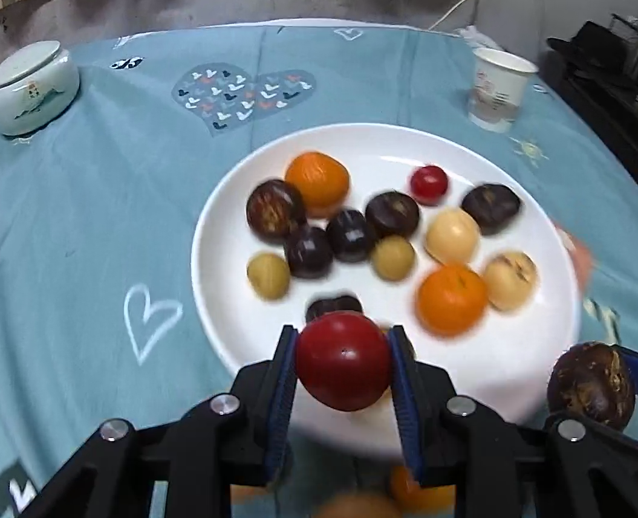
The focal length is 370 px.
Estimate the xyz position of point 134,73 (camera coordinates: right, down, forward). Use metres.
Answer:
(-0.243, -0.235, 0.395)

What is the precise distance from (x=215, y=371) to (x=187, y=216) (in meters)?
0.124

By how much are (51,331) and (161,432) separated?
193 millimetres

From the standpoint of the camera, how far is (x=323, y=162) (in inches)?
9.80

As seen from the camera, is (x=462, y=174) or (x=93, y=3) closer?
(x=462, y=174)

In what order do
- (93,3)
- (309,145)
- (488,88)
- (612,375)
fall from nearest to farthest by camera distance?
(612,375)
(309,145)
(488,88)
(93,3)

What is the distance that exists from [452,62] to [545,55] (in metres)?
0.933

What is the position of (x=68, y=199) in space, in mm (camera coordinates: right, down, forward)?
(-222, -49, 272)

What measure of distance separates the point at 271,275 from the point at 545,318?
0.597ft

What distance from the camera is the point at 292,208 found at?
0.235 m

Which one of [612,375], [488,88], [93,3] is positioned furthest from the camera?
[93,3]

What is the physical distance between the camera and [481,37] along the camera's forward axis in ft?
1.758

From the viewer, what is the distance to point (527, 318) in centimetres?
22.5

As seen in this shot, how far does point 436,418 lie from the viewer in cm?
7.8

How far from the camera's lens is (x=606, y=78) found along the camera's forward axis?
0.748 m

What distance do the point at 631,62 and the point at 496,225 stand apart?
54.38 inches

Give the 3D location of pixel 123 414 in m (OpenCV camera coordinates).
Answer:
(-0.114, 0.091, 0.181)

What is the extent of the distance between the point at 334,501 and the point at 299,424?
4.4 cm

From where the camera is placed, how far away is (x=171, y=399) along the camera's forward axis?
7.50 inches

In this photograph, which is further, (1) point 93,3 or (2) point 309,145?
(1) point 93,3

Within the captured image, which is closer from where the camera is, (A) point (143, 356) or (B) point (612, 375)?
(B) point (612, 375)

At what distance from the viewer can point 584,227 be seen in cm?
27.7

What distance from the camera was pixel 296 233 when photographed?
0.230m
